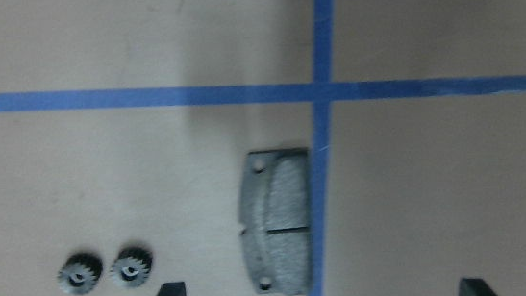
I'd like to know the width of the small gear located at (78, 276). Measure in meters. 0.021 metres
